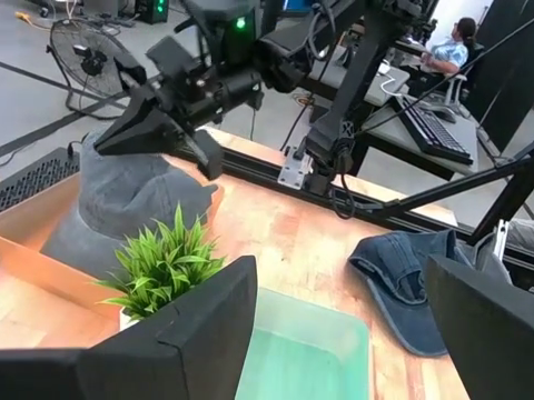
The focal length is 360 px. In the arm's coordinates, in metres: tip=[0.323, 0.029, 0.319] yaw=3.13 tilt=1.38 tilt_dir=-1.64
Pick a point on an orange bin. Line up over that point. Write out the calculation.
Orange bin: pixel (22, 250)
Where the gripper would land: below the picture
Gap right in the picture ≈ -0.251 m
Gap up in the picture ≈ 0.222 m
Picture right, in the arm's axes = (cos(yaw), sin(yaw)) = (cos(3.13), sin(3.13)) = (-1.000, 0.012)
Picture up, in the arm's axes = (-sin(yaw), cos(yaw)) = (-0.012, -1.000)
Move = gap right × picture right + gap up × picture up = -0.251 × (-1.000, 0.012) + 0.222 × (-0.012, -1.000) = (0.248, -0.225) m
Target = tip + move = (0.323, 0.029) + (0.248, -0.225) = (0.571, -0.196) m
Distance to move = √(0.248² + (-0.225)²) = 0.335 m
Lined up before the move (within 0.02 m)? 0.335 ≥ 0.02, so no
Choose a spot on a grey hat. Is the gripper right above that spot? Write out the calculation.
Grey hat: pixel (122, 206)
Where the gripper would land: below the picture
Gap right in the picture ≈ -0.172 m
Gap up in the picture ≈ 0.287 m
Picture right, in the arm's axes = (cos(yaw), sin(yaw)) = (cos(3.13), sin(3.13)) = (-1.000, 0.012)
Picture up, in the arm's axes = (-sin(yaw), cos(yaw)) = (-0.012, -1.000)
Move = gap right × picture right + gap up × picture up = -0.172 × (-1.000, 0.012) + 0.287 × (-0.012, -1.000) = (0.169, -0.289) m
Target = tip + move = (0.323, 0.029) + (0.169, -0.289) = (0.492, -0.260) m
Distance to move = √(0.169² + (-0.289)²) = 0.335 m
Lined up (within 0.02 m)? 0.335 ≥ 0.02, so no
